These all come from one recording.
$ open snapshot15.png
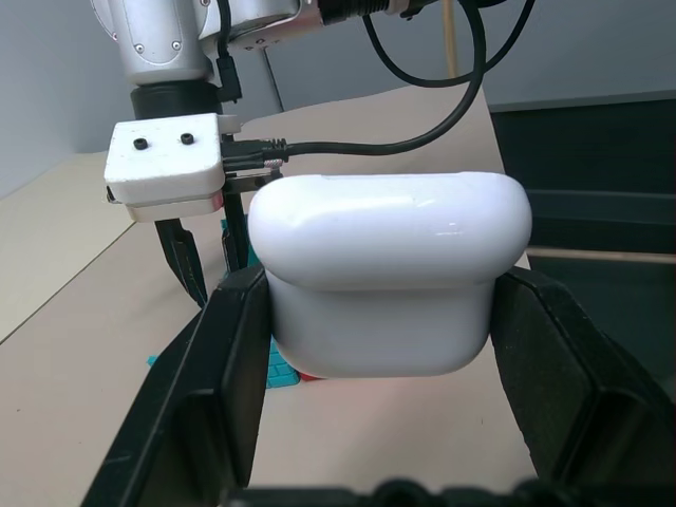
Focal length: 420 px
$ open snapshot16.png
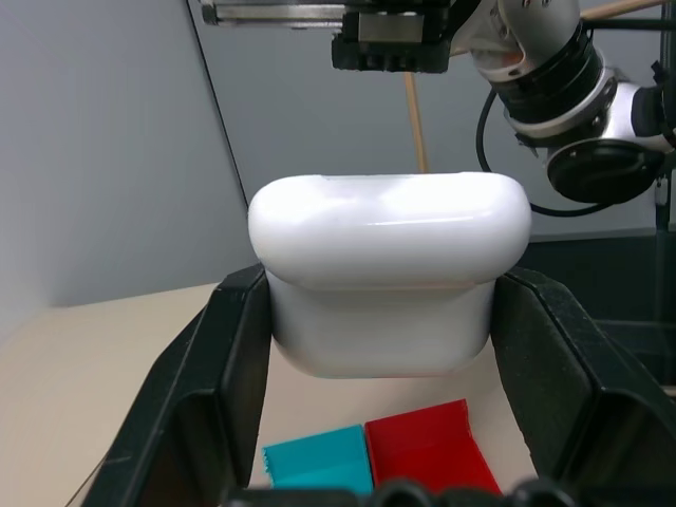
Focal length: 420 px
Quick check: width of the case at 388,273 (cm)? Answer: 4.6
